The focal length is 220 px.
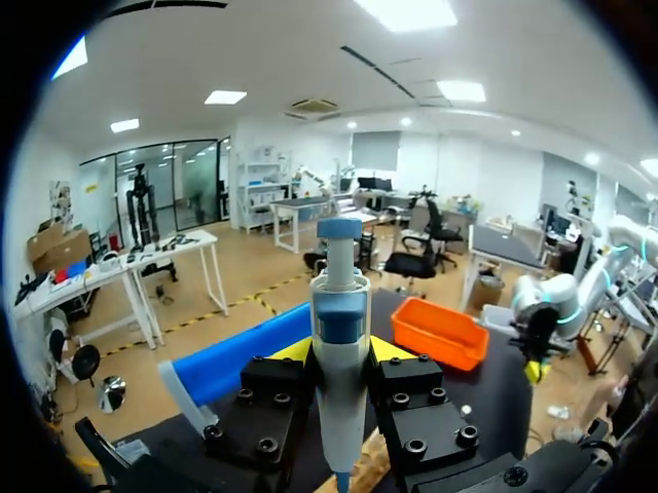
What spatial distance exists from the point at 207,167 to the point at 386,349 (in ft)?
19.68

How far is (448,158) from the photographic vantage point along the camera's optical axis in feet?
13.95

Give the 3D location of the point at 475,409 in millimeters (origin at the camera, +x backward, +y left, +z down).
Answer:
(-357, -328, 370)

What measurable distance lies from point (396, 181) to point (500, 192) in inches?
105.26

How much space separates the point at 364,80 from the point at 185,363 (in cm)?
333.2

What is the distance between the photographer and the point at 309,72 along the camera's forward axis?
2.03 metres

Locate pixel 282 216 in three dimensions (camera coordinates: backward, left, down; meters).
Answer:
(-4.290, 1.178, -0.839)

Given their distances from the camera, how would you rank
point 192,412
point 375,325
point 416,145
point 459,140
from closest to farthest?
point 192,412 → point 375,325 → point 459,140 → point 416,145

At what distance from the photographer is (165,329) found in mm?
1452

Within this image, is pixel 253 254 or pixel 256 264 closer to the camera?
pixel 256 264

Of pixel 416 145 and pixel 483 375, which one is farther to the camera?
pixel 416 145

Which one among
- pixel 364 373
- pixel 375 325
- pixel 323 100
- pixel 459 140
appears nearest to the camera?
pixel 364 373

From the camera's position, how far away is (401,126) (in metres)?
4.37

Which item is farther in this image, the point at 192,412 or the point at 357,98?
the point at 357,98

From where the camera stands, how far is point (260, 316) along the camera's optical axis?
185.0 cm

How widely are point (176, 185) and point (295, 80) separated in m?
3.83

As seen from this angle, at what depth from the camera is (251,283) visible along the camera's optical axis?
238.3 centimetres

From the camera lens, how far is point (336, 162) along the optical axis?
9.846 ft

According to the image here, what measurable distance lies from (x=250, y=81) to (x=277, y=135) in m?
2.21

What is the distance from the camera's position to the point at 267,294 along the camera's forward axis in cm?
221.2

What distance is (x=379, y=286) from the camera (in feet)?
8.17

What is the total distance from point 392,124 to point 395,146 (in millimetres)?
788

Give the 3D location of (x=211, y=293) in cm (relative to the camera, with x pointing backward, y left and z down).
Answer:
(-199.2, 135.4, 37.7)
